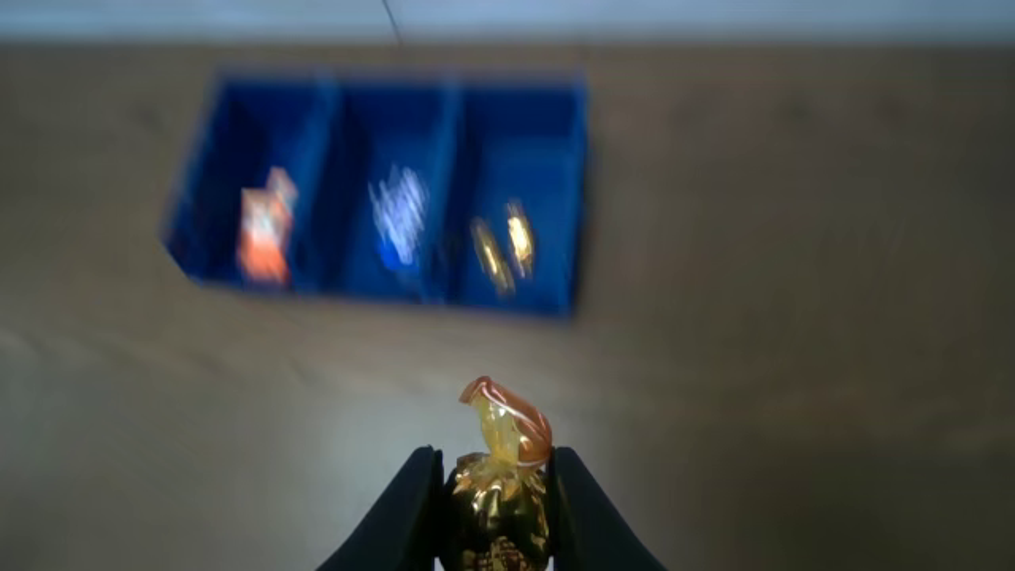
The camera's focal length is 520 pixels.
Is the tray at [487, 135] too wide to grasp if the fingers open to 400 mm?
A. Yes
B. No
B
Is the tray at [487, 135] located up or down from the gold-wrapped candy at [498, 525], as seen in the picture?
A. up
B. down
A
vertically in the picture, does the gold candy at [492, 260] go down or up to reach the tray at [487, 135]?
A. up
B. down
A
